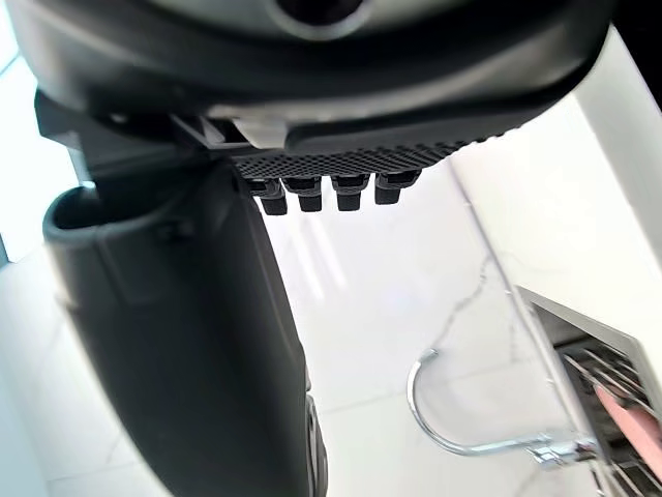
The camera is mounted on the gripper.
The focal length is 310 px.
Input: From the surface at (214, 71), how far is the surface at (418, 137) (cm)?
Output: 3.8 cm
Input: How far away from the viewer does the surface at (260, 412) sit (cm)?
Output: 6.2 cm
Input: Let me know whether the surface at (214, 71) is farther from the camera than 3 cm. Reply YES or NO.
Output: YES
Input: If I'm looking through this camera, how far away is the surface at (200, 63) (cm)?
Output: 4.4 cm
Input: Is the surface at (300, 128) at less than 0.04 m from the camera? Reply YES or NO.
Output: NO
